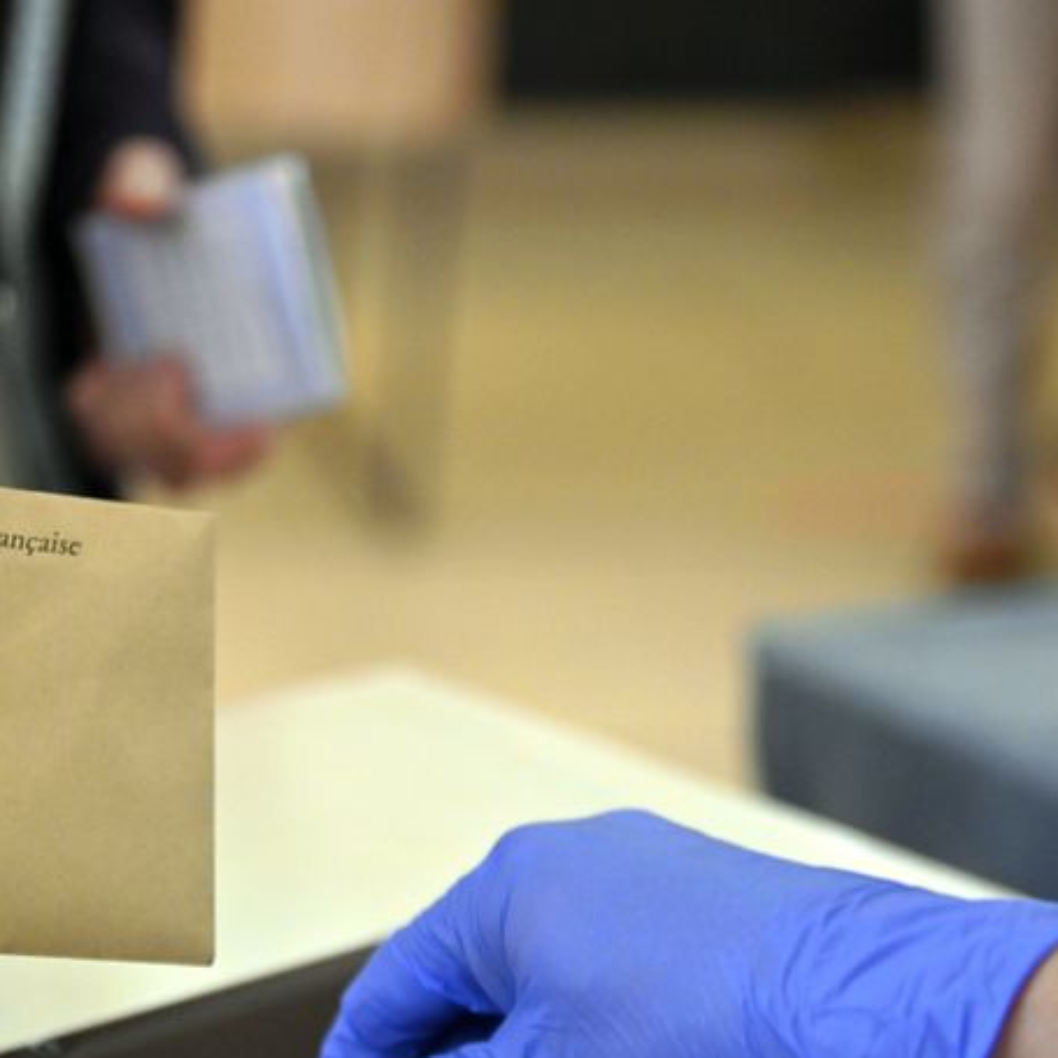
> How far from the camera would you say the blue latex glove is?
~85.4 cm
